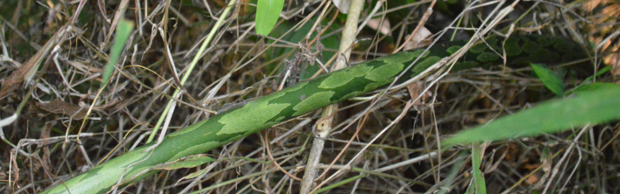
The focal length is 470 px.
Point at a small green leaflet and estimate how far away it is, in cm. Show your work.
Pixel: (117, 48)
Endpoints: (101, 87), (128, 20)
Size in the image = √((128 - 101)² + (87 - 20)²) = 72 px
True size ≈ 6.0 cm
Depth = focal length × true size / size in the image = 470 × 6.0 / 72 = 39.2 cm
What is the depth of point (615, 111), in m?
0.333
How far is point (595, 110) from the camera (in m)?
0.334
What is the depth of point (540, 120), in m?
0.329
